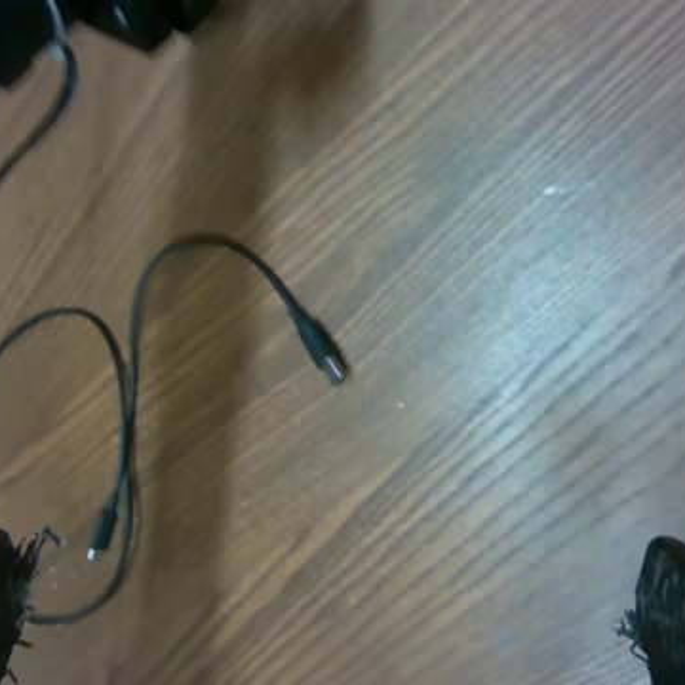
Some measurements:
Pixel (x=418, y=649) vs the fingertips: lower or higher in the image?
lower

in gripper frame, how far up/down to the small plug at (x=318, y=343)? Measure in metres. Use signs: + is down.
0.069

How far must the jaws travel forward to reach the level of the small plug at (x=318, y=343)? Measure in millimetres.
230

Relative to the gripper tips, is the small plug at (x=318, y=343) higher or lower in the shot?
higher

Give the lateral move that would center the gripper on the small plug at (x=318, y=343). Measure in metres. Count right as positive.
-0.013

